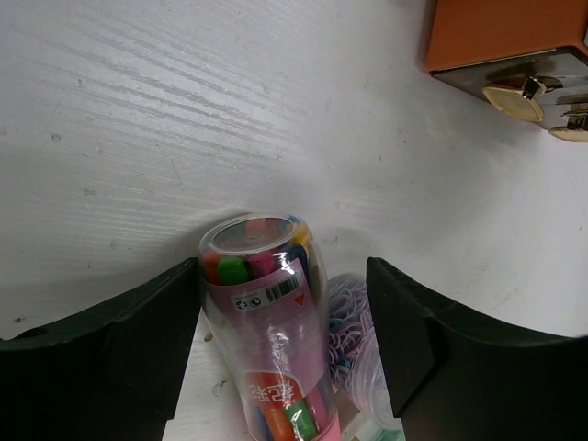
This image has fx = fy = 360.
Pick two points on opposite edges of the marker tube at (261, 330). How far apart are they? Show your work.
Real size ≈ 4.4 cm
Opposite edges: (215, 335), (325, 324)
Size in pixels = √((325 − 215)² + (335 − 324)²) = 111 px
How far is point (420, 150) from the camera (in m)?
0.21
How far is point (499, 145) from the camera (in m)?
0.26
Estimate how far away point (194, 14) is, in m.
0.13
